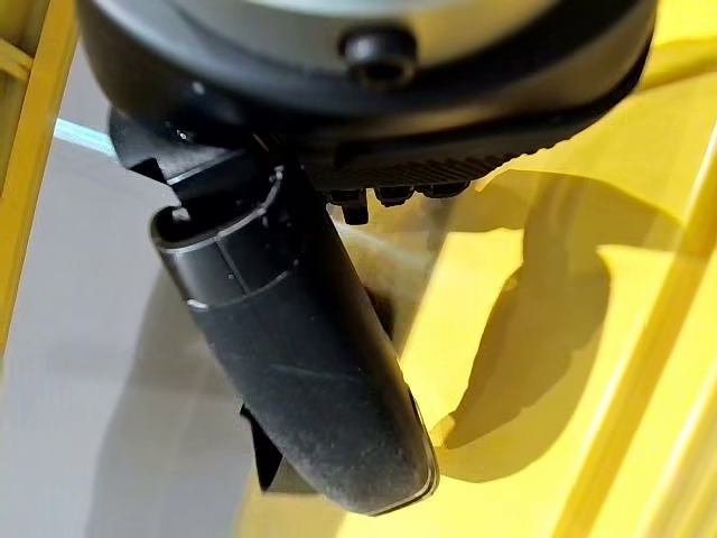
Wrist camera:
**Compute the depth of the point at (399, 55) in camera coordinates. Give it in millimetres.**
The camera sees the point at (399, 55) at a depth of 42 mm.

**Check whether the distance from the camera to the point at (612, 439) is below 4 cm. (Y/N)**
N

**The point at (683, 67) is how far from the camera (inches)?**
The distance between the lens and the point at (683, 67) is 3.3 in.

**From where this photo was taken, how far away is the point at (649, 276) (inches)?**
From the viewpoint of this photo, the point at (649, 276) is 3.2 in away.

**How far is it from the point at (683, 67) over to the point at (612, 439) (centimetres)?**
In the real scene, the point at (683, 67) and the point at (612, 439) are separated by 9.3 cm, point to point.

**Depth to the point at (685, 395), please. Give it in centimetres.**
Along the camera's viewing axis, the point at (685, 395) is 6.9 cm out.

